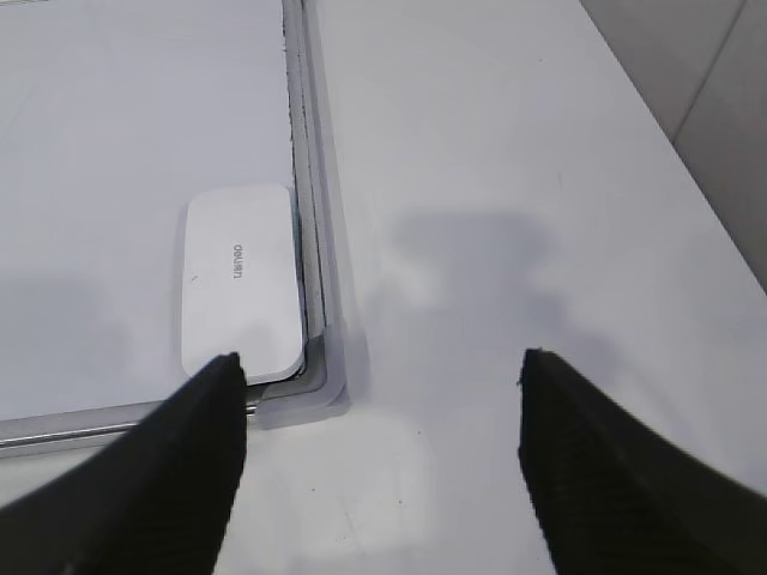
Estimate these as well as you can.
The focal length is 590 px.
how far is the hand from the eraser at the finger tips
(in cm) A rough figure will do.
roughly 21 centimetres
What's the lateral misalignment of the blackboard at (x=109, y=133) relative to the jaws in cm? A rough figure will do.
left 19 centimetres
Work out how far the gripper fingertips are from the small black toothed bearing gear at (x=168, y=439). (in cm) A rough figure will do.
I can't see the small black toothed bearing gear here.
